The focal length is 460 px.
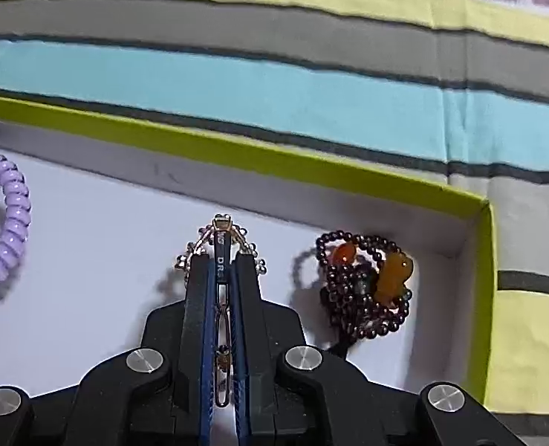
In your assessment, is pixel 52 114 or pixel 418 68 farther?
pixel 418 68

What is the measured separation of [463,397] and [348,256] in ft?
0.244

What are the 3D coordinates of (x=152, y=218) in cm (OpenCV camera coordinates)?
(-4.6, -0.1, 17.1)

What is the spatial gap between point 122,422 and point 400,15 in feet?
0.840

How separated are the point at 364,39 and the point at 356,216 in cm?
12.4

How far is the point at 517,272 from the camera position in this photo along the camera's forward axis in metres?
0.152

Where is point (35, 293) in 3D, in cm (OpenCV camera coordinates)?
(-8.7, 2.9, 15.2)

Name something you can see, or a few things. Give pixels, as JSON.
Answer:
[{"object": "gold chain", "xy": [220, 243]}]

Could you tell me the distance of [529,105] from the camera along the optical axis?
0.199 metres

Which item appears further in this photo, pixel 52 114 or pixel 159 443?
pixel 52 114

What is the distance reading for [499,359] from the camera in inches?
5.36

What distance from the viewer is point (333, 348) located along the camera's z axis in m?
0.141

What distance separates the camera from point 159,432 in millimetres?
69

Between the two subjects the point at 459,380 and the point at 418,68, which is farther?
the point at 418,68

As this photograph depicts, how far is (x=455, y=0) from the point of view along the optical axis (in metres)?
0.251

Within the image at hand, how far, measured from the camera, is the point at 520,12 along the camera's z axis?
0.804ft

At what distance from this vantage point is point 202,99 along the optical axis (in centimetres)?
20.9

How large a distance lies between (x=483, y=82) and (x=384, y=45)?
5.8cm
